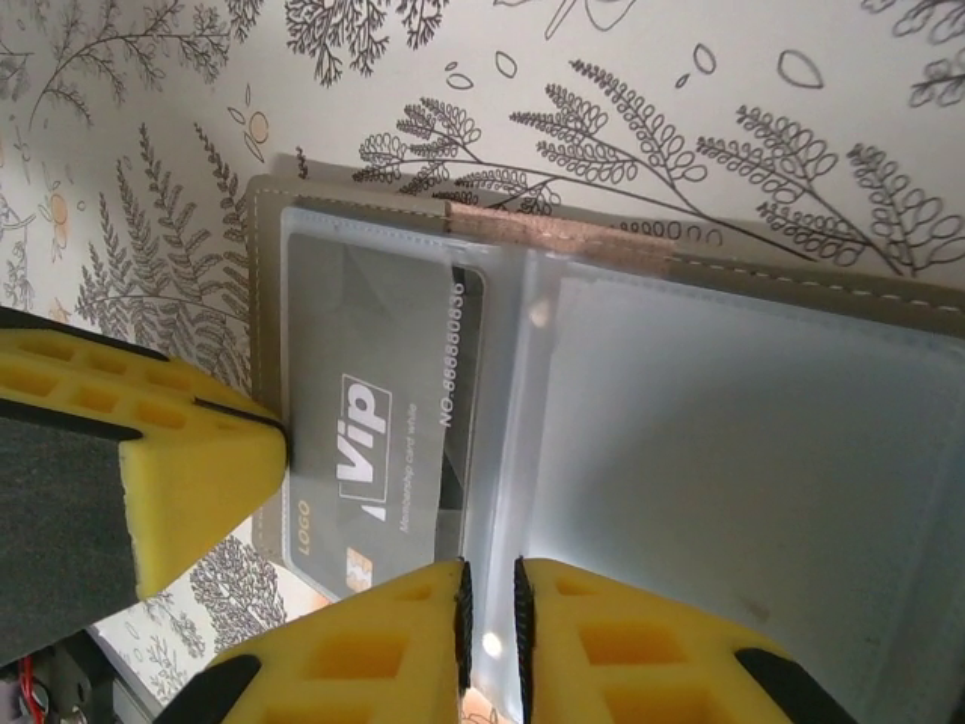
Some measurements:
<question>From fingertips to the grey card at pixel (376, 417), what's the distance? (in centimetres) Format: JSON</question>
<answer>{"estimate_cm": 4.6}</answer>
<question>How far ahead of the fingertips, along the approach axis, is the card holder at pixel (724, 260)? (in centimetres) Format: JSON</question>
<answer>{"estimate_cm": 1.7}</answer>
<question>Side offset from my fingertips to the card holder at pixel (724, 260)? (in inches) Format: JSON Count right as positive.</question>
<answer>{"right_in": 1.4}</answer>
